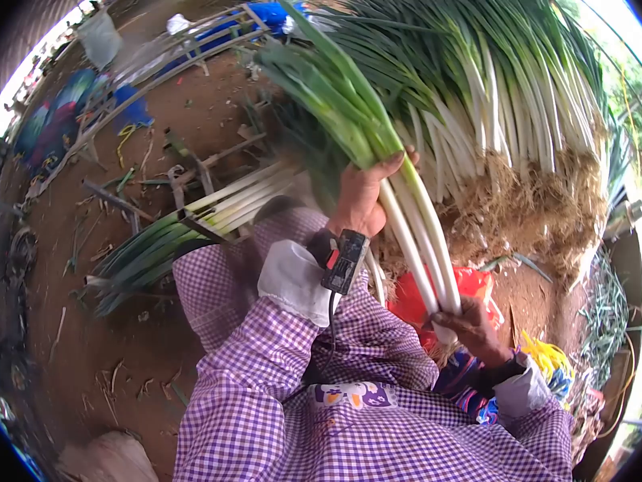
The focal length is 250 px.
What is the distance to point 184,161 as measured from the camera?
70.8 centimetres

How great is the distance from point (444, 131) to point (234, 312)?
66.4 cm

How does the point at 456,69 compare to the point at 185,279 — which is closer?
the point at 185,279

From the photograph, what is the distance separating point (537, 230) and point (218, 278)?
2.787 ft

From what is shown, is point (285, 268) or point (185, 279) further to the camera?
point (185, 279)

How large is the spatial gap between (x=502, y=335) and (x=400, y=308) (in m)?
0.523

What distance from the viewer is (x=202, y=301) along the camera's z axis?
14.24 inches

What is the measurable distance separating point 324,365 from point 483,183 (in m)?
0.536

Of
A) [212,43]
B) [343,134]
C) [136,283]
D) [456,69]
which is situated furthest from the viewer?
[212,43]

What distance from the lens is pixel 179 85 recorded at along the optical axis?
1188 mm

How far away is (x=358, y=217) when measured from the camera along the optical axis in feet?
0.990

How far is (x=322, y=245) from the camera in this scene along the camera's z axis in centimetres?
29.9

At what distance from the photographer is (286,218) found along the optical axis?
15.23 inches

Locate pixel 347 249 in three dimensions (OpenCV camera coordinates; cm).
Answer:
(2.7, 0.9, 25.7)

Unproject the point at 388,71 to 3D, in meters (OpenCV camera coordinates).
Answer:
(0.200, -0.503, 0.587)

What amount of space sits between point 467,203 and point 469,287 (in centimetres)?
30.7

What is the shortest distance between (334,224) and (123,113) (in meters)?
1.956

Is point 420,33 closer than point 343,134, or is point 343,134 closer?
point 343,134

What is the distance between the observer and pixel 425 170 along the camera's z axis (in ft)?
2.019

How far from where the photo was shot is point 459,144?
1.758 feet

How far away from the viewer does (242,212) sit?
684 mm

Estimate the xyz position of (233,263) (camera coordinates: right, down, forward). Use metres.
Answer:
(-0.168, 0.043, 0.457)

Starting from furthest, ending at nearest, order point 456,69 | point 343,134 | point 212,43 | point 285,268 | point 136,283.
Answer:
1. point 212,43
2. point 136,283
3. point 456,69
4. point 343,134
5. point 285,268
